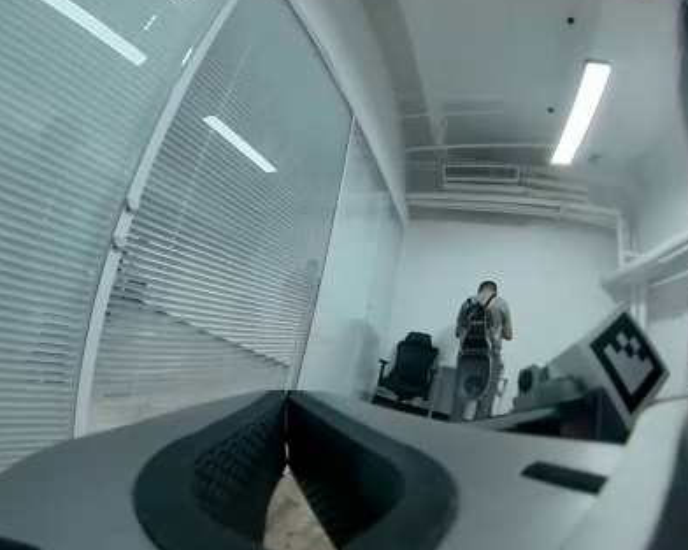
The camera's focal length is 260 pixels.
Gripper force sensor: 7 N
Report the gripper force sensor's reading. The gripper force sensor reads 7 N.
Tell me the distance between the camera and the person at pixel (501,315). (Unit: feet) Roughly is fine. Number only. 9
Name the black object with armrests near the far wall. An office chair.
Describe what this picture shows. A gripper's dark-edged jaws fill the foreground of a white room with glass panels and blinds along the left, while someone wearing a backpack stands near the far wall beside a black office chair.
